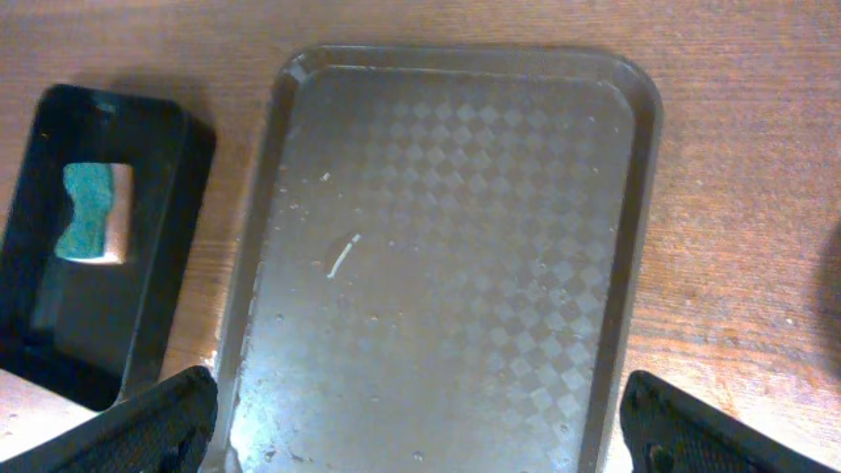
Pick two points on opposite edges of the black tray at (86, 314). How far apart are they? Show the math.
Actual size ≈ 28.1 cm
Opposite edges: (60, 393), (132, 98)
Size in pixels = √((132 - 60)² + (393 - 98)²) = 304 px
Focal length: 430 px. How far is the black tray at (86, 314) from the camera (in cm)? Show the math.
Depth = focal length × actual size / size in pixels = 430 × 28.1 / 304 = 39.7 cm
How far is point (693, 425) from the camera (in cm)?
7.1
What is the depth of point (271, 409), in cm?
35.1
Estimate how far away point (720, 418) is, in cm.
7.0
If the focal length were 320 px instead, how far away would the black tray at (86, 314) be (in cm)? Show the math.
Depth = focal length × actual size / size in pixels = 320 × 28.1 / 304 = 29.6 cm
